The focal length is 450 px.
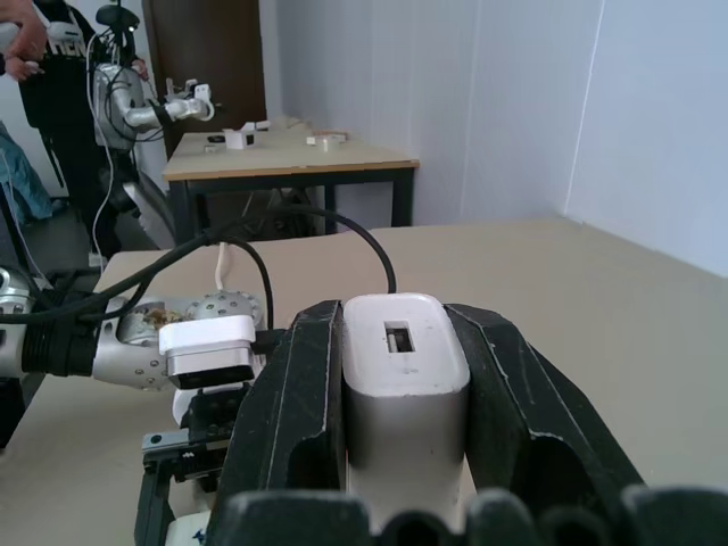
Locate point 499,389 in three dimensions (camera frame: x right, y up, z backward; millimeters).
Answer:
(21, -17, -66)

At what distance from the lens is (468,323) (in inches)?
3.31

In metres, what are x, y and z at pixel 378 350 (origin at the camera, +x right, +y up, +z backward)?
(0.004, -0.014, -0.082)

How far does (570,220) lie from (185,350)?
923 mm

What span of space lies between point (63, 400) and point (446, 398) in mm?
406

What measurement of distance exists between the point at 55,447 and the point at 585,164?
3.156 feet

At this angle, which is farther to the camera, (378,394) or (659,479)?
(659,479)

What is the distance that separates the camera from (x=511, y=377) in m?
0.066

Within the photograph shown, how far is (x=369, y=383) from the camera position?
2.97 inches

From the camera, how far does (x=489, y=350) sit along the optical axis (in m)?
0.073

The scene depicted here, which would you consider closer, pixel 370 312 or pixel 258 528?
pixel 258 528

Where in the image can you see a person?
(51,80)

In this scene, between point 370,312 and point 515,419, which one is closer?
point 515,419

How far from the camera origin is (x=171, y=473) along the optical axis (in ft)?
0.831

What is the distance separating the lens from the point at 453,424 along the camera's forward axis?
0.076 metres

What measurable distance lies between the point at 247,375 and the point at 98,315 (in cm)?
12.0

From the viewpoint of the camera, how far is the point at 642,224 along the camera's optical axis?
30.89 inches

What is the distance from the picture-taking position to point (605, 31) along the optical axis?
0.824 metres

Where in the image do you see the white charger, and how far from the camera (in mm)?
(404, 369), 78 mm
